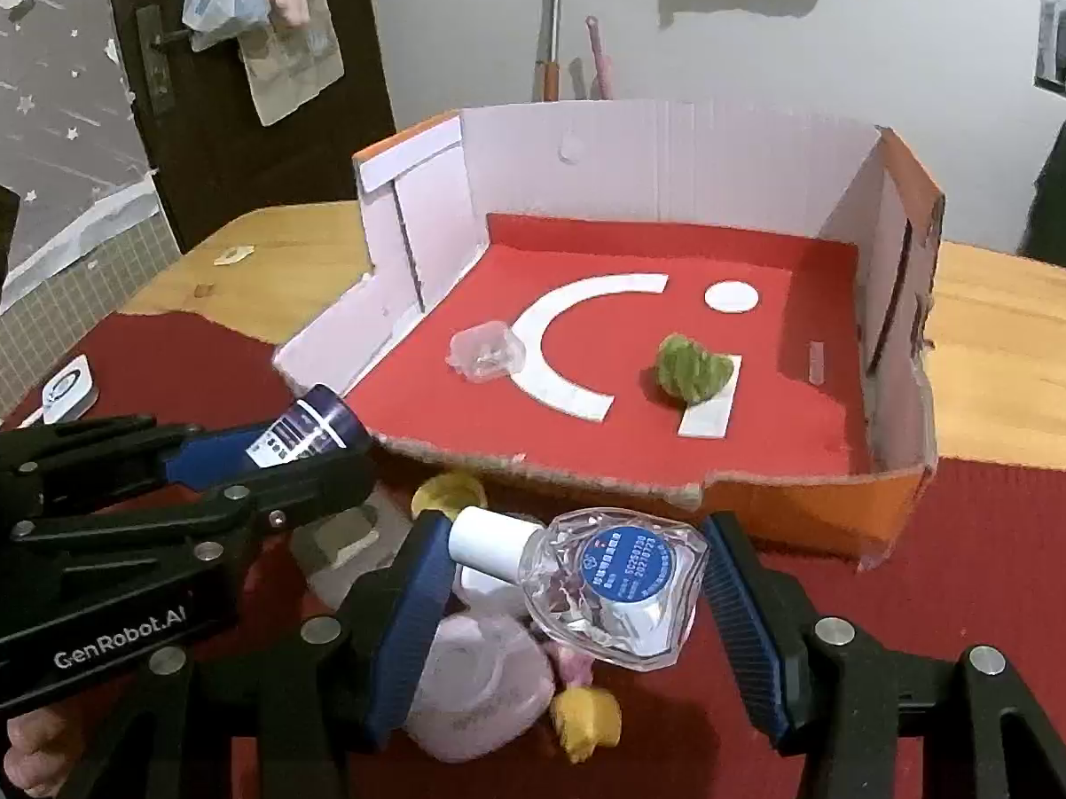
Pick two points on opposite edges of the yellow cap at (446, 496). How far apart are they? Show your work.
Real size ≈ 3.1 cm
Opposite edges: (410, 511), (480, 483)
Size in the image = √((480 - 410)² + (511 - 483)²) = 75 px
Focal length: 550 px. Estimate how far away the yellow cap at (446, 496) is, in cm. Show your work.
Distance = focal length · real size / size in the image = 550 · 3.1 / 75 = 22.7 cm
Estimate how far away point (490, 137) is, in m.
0.342
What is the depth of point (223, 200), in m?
1.041
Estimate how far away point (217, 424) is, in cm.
28.1
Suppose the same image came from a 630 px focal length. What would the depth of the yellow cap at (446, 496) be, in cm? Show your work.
Distance = focal length · real size / size in the image = 630 · 3.1 / 75 = 26.0 cm
